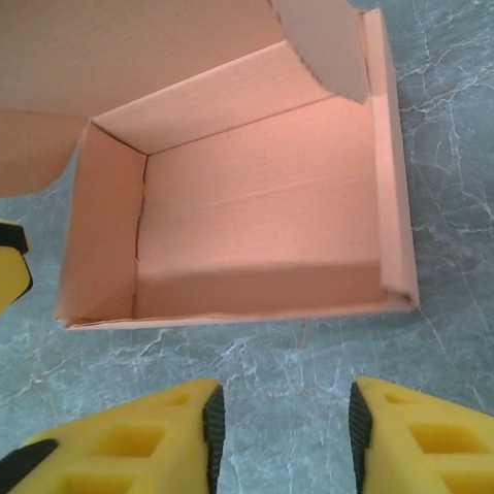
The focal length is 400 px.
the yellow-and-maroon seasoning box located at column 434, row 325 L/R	Not in the image
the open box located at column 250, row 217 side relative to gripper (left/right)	Left
